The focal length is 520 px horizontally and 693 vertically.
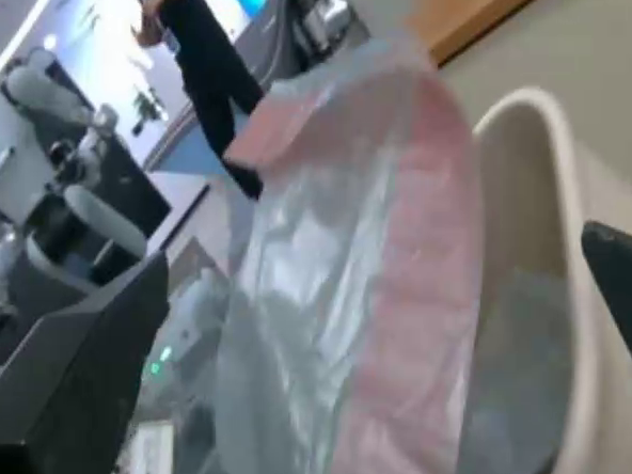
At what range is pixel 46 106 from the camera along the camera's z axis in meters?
2.036

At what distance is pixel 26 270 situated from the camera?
2.063m

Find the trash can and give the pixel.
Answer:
[570,370]

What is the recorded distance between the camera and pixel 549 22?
386 millimetres

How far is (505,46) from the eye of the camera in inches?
16.45

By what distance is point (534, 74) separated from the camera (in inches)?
16.50

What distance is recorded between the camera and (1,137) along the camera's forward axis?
1.944 meters

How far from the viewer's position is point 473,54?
44.0 cm
